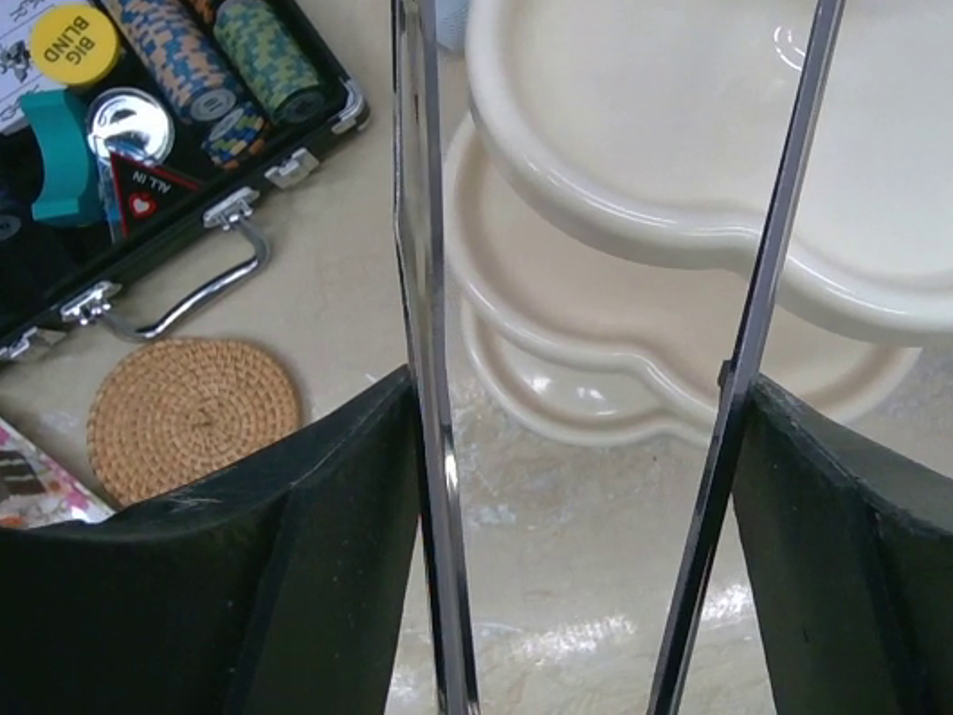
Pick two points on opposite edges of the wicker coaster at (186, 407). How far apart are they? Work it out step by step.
Physical size ~ 12.4 cm
Edge pixels: (89, 450), (278, 365)
Size in pixels = sqrt((278 - 89)**2 + (450 - 365)**2) = 207 px
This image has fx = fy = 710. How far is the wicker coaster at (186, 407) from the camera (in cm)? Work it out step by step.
Depth = focal length * physical size / size in pixels = 710 * 12.4 / 207 = 42.5 cm
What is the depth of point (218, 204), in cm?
40.8
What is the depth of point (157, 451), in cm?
41.1
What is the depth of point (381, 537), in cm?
11.0
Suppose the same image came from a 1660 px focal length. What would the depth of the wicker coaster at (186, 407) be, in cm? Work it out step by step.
Depth = focal length * physical size / size in pixels = 1660 * 12.4 / 207 = 99.4 cm
